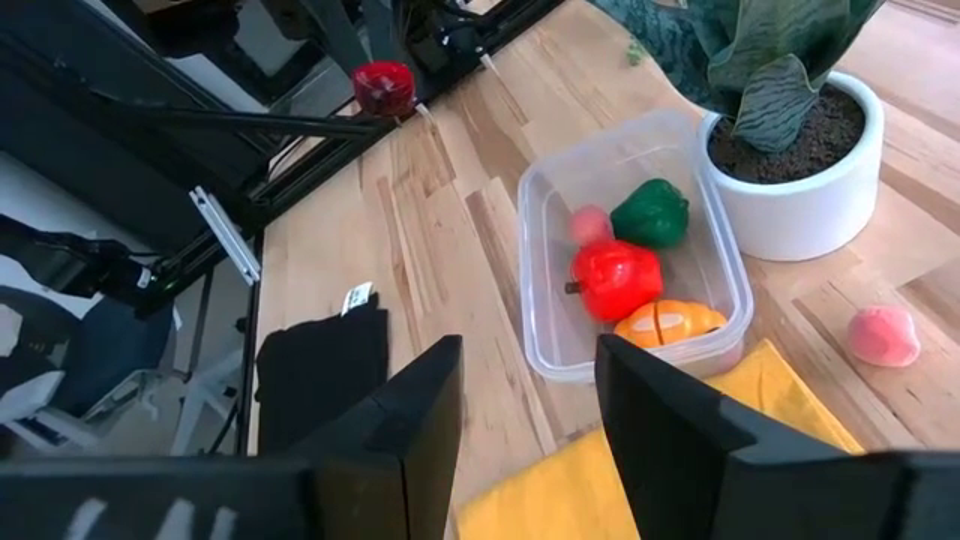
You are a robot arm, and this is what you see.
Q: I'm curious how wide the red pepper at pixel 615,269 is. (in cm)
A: 5.5
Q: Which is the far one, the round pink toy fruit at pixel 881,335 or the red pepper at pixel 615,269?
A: red pepper
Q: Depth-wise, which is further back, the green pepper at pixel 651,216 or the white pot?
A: green pepper
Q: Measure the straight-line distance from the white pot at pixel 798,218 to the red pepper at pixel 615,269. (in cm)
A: 10.7
